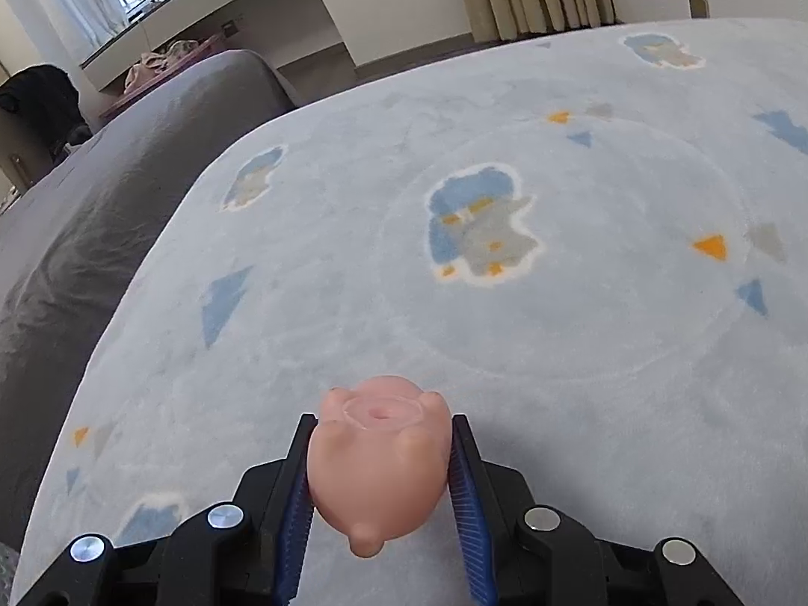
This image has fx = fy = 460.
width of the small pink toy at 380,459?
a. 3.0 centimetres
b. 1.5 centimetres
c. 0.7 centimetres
a.

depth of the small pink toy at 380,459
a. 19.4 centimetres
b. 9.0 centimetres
b.

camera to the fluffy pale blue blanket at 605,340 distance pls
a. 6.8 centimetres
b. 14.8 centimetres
b.

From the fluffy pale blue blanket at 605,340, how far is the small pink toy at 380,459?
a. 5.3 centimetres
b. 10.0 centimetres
b.

